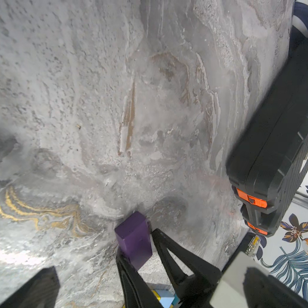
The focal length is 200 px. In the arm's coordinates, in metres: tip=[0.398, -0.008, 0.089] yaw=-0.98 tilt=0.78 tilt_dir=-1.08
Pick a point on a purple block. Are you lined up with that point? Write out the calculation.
Purple block: pixel (133, 237)
Going straight down, the gripper lands at: (74, 202)
Gap right in the picture ≈ 0.039 m
Gap up in the picture ≈ -0.055 m
Picture right, in the arm's axes = (cos(yaw), sin(yaw)) = (cos(-0.98), sin(-0.98)) = (0.557, -0.830)
Picture up, in the arm's axes = (-sin(yaw), cos(yaw)) = (0.830, 0.557)
Move = gap right * picture right + gap up * picture up = 0.039 * (0.557, -0.830) + (-0.055) * (0.830, 0.557) = (-0.024, -0.063) m
Goal = tip + move = (0.398, -0.008) + (-0.024, -0.063) = (0.374, -0.071) m
Length of the move = sqrt((-0.024)^2 + (-0.063)^2) = 0.067 m
Lined up (within 0.02 m)? 0.067 >= 0.02, so no
